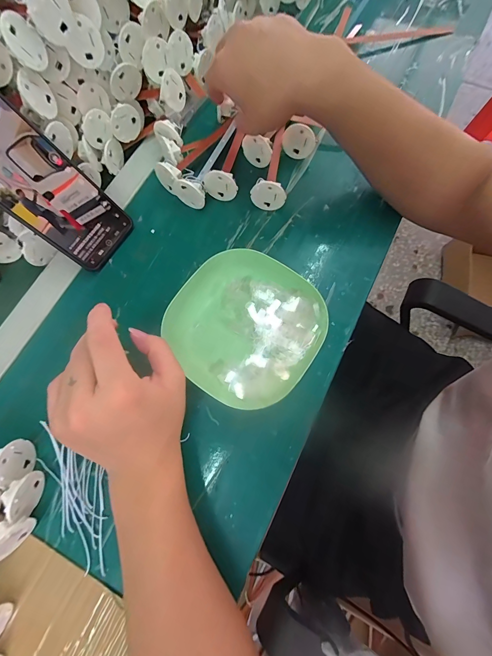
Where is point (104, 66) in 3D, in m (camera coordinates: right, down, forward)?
(-0.159, -0.295, 0.327)

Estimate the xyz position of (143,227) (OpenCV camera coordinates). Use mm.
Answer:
(-121, -118, 342)

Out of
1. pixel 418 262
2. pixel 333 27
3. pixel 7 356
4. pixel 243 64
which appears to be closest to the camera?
pixel 243 64

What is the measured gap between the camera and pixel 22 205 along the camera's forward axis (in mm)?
268

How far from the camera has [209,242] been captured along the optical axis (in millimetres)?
331

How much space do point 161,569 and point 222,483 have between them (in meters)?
0.078

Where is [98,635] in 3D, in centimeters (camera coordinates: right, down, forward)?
(-11.8, 24.5, 23.1)

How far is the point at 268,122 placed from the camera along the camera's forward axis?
28.1 cm

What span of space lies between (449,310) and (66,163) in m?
0.549

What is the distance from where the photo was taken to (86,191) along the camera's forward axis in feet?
0.981

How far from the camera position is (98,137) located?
336 mm

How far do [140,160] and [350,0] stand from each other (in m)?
0.412

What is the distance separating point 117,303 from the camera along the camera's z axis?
31.4 centimetres

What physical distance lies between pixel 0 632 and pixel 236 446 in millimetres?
227

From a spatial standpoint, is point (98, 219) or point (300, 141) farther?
point (300, 141)

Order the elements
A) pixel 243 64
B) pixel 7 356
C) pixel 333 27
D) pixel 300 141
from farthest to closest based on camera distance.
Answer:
pixel 333 27
pixel 300 141
pixel 7 356
pixel 243 64

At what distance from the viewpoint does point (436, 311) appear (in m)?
0.473

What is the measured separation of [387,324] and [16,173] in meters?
0.566

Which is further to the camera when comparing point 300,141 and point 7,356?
point 300,141

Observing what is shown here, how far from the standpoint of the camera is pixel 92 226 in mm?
310

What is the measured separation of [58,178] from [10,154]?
3.7 cm

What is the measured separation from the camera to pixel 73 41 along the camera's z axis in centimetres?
27.8

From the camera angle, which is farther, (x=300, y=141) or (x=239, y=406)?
(x=300, y=141)
